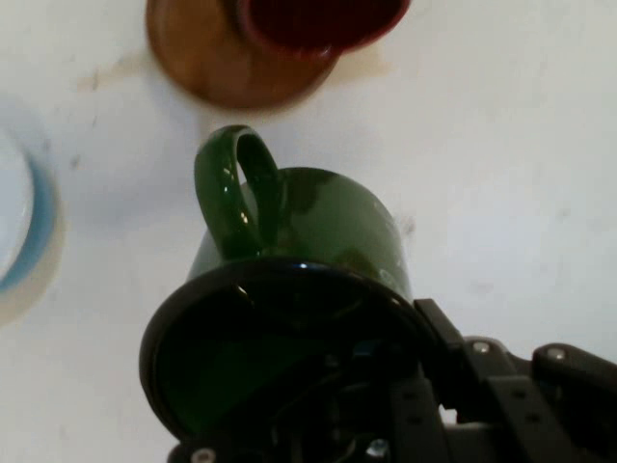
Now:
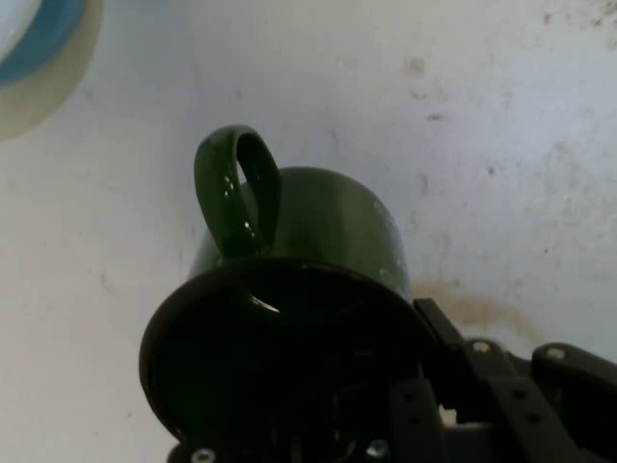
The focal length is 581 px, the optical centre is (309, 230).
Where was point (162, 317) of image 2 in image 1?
on the gripper
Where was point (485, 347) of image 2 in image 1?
on the gripper
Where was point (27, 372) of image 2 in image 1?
out of view
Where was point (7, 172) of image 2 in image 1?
out of view
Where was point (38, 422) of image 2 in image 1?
out of view
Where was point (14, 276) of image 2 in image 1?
out of view
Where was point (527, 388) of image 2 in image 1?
on the gripper
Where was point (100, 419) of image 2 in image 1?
out of view
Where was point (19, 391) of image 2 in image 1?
out of view
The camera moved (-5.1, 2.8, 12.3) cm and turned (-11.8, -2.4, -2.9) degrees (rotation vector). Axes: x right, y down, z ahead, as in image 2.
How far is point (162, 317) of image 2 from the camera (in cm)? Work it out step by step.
Same point in image 1: it moves with the camera, so can't triangulate
Depth by eye ~ 14.4 cm
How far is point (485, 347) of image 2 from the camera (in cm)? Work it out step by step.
Same point in image 1: it moves with the camera, so can't triangulate
Depth by eye ~ 14.0 cm
